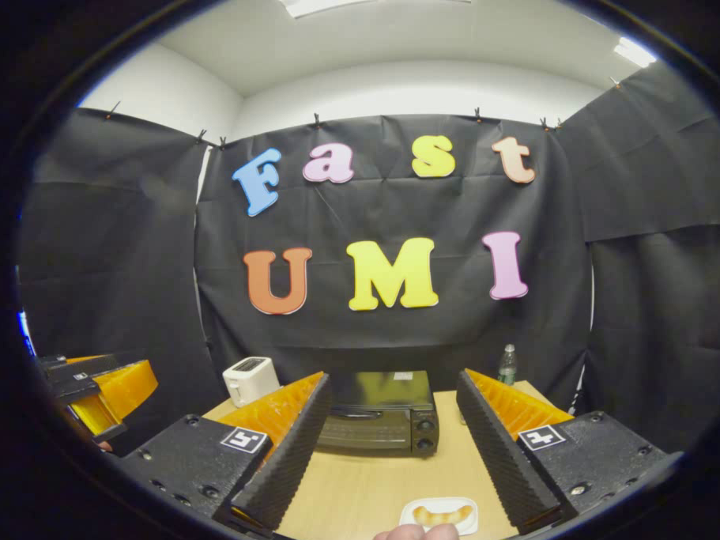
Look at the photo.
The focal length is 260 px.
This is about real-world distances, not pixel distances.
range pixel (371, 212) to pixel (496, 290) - 63 centimetres
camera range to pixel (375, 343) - 97 centimetres
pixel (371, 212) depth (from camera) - 103 centimetres
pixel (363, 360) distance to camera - 97 centimetres
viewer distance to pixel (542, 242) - 90 centimetres
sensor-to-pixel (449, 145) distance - 101 centimetres
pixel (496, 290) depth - 91 centimetres
